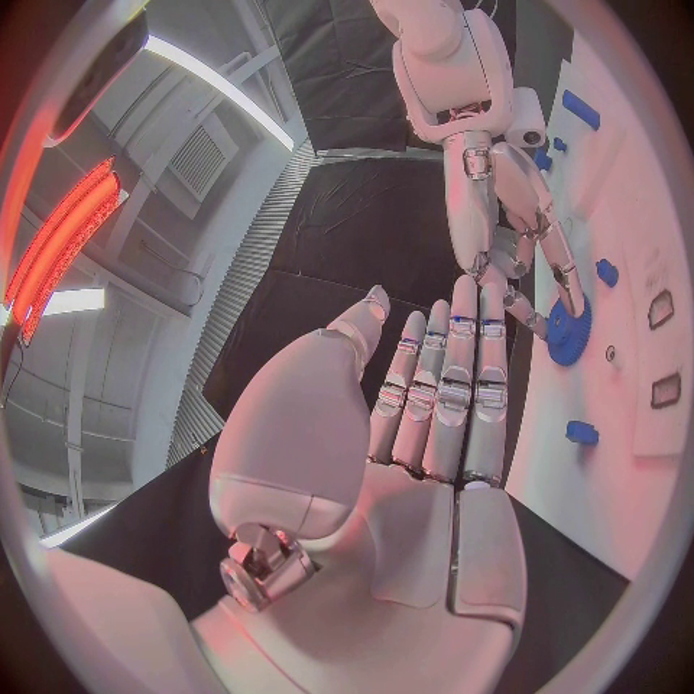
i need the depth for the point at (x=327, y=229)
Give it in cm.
About 93.9 cm.

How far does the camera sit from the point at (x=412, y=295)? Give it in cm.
About 70.2 cm.

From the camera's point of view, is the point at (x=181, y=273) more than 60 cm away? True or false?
True.

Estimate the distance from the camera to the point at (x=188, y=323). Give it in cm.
About 115.4 cm.

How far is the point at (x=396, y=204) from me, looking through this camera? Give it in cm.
About 82.9 cm.

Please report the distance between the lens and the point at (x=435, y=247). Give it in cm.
About 70.8 cm.

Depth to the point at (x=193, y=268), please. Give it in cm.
About 120.5 cm.

